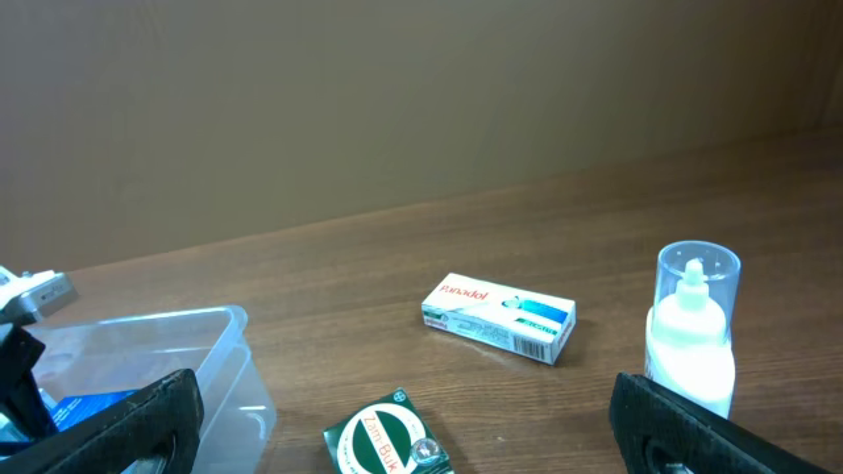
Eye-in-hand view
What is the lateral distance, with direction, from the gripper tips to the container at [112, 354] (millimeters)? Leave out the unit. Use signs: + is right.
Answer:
-239
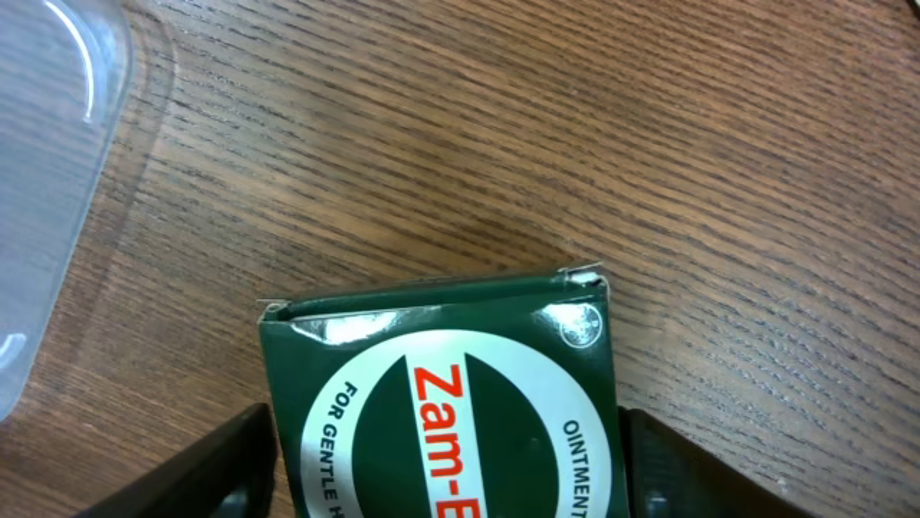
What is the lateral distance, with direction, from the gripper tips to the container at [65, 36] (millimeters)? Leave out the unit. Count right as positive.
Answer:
-88
